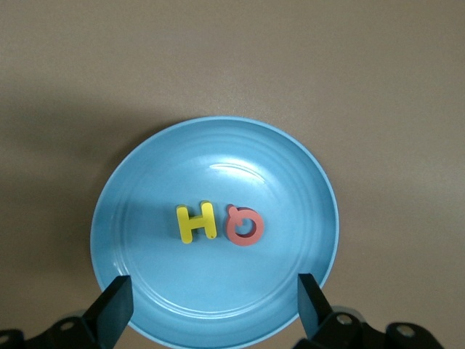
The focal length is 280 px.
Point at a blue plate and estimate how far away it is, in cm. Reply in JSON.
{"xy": [215, 292], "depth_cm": 24.9}
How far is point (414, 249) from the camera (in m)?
0.287
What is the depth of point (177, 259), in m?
0.239
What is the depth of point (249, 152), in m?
0.233
